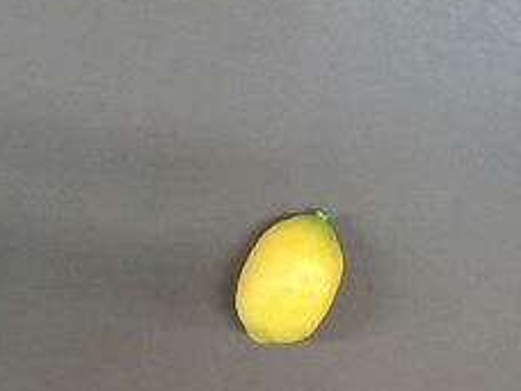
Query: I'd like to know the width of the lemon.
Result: Probably around 6.3cm.
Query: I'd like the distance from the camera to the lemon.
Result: 53.3cm, roughly.
